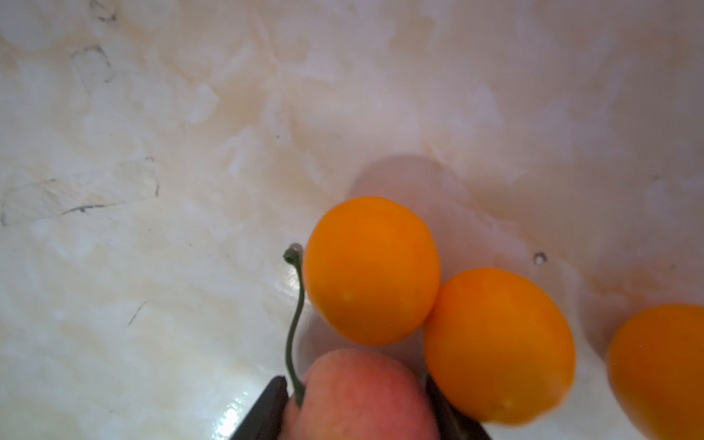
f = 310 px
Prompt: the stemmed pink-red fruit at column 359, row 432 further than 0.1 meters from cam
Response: no

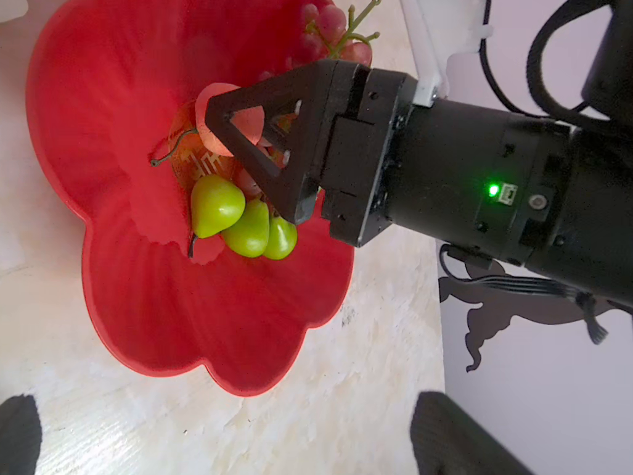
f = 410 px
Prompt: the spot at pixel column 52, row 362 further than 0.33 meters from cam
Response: no

